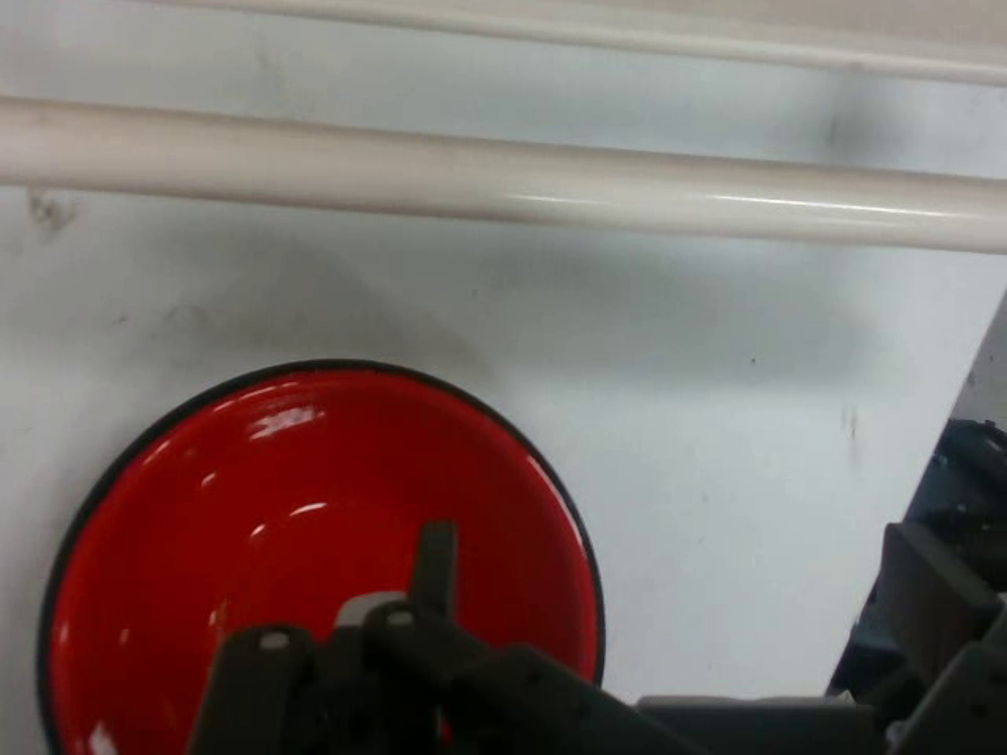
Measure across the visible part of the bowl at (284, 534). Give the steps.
Real span ~ 14.7 cm
Opposite edges: (47, 591), (572, 502)
Apparent span = sqrt((572 - 47)**2 + (591 - 502)**2) = 532 px
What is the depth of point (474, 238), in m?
0.354
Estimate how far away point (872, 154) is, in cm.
39.1
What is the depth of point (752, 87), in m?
0.384
